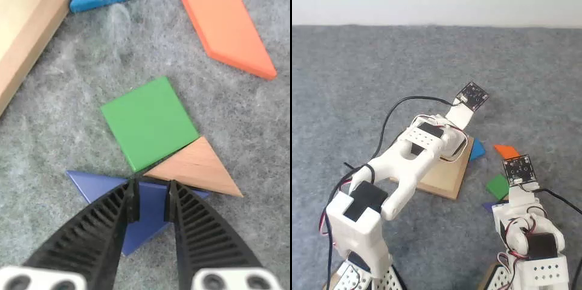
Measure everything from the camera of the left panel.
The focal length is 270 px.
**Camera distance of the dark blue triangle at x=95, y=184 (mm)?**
129

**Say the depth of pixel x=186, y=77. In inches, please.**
5.6

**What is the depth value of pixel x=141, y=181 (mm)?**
133

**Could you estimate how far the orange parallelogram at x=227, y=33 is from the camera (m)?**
0.136

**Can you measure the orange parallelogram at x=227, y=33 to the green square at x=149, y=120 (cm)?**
6.0

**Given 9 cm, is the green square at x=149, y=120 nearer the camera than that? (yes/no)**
no

